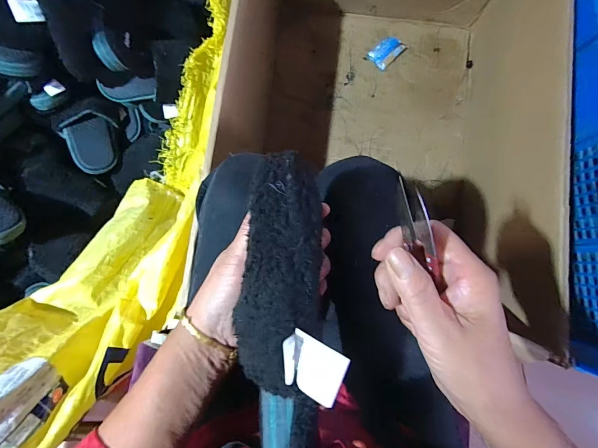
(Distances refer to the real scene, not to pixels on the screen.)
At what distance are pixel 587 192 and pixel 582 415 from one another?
116.6 centimetres

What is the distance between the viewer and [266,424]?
0.693ft

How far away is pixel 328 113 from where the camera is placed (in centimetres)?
76.6

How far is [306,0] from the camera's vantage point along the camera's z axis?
674mm

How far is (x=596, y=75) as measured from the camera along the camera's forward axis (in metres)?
0.479

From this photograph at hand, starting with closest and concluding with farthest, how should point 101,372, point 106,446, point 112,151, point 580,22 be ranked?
point 106,446 → point 101,372 → point 580,22 → point 112,151

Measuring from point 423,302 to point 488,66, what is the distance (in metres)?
0.717

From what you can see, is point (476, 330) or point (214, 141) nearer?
point (476, 330)

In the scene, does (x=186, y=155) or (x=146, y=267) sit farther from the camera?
(x=186, y=155)

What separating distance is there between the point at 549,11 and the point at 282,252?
62.9 cm

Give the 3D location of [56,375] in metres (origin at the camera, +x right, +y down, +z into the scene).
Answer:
(-0.314, 0.196, 0.432)

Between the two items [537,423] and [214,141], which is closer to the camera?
[537,423]

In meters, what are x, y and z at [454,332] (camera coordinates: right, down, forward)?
(0.084, 0.059, 0.184)

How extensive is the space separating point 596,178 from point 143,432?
640mm

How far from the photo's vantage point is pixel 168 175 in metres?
0.618

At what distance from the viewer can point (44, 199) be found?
57.9cm

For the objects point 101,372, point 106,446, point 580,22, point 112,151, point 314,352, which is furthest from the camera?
point 112,151

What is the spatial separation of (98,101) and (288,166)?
58.1 centimetres

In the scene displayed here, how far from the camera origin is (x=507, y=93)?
24.12 inches

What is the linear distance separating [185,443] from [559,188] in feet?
1.744

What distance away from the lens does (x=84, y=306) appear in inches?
20.85

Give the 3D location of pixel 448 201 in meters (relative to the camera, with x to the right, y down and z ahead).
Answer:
(0.330, -0.051, 0.735)

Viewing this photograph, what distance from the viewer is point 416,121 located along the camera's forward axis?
759 millimetres
